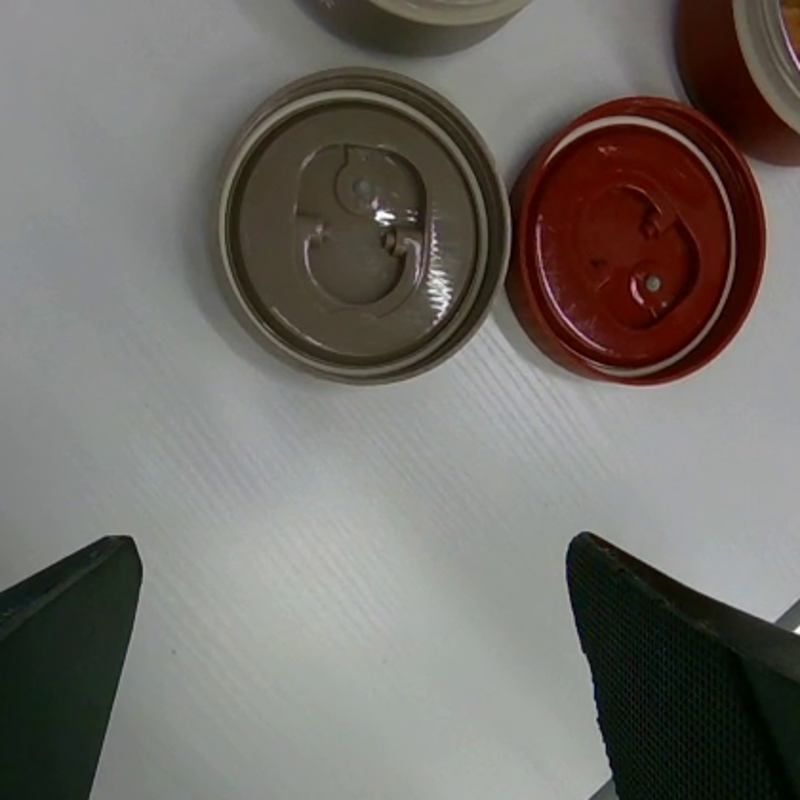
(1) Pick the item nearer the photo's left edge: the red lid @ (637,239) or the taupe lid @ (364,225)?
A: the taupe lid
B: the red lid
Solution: A: the taupe lid
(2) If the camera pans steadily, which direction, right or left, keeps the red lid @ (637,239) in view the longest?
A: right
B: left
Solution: A: right
